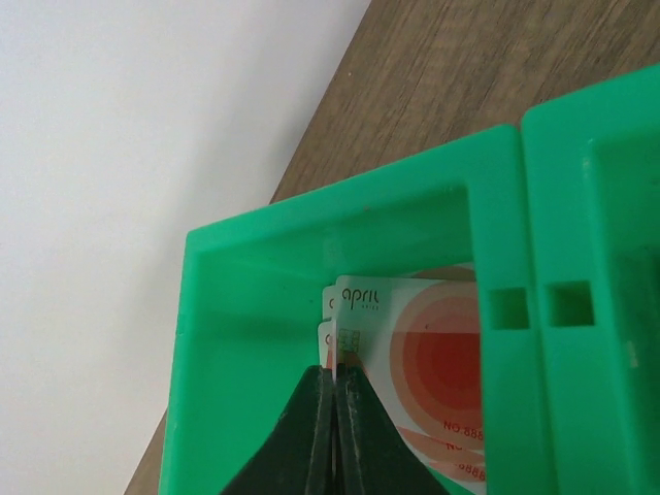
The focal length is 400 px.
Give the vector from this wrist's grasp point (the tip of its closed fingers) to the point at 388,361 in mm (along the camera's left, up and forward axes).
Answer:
(-22, -9, 59)

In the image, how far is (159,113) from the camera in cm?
19.7

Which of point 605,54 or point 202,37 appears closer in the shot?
point 605,54

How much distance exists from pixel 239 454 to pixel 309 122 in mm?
187

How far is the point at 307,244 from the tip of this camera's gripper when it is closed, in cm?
4.9

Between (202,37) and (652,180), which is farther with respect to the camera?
(202,37)

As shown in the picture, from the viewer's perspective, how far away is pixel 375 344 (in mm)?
160

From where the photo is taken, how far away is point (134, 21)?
0.173m

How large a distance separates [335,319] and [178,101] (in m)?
0.132

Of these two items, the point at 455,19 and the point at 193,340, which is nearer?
the point at 193,340

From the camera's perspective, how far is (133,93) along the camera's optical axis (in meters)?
0.187

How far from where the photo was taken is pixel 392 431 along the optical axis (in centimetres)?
6.4

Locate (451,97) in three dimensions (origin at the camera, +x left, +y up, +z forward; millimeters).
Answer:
(-55, 67, 179)

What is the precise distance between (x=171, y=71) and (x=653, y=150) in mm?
193

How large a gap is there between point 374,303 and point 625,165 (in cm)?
10.8

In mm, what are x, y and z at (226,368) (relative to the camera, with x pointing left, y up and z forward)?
(37, -44, 146)

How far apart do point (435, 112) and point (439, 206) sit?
0.356 feet

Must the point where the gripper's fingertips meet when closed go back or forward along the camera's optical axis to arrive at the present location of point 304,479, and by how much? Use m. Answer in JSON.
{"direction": "back", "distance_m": 0.042}

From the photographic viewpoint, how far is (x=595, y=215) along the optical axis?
0.200 feet

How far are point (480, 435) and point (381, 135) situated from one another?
0.141 m

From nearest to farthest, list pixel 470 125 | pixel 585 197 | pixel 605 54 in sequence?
pixel 585 197
pixel 605 54
pixel 470 125

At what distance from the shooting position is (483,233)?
2.92 inches

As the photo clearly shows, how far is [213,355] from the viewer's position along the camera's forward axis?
14.3cm

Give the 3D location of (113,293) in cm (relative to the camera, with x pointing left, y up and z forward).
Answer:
(12.3, -2.6, 22.9)

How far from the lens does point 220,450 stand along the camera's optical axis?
0.140 meters

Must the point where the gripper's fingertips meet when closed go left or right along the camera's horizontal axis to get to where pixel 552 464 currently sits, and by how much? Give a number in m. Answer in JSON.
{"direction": "right", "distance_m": 0.031}

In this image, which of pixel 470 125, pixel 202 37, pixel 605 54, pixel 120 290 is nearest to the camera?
pixel 605 54
